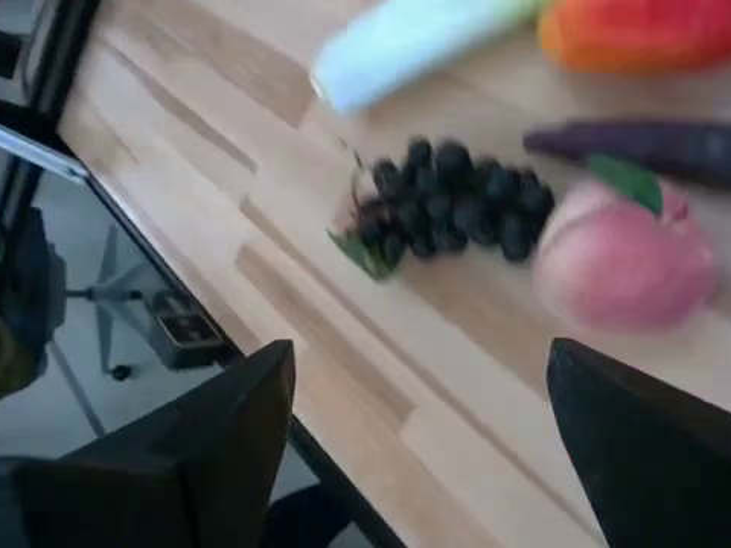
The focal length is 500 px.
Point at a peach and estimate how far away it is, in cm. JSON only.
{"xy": [626, 264], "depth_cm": 20.8}
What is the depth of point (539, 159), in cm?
29.4
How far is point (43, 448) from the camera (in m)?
3.139
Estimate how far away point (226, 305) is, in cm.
45.5
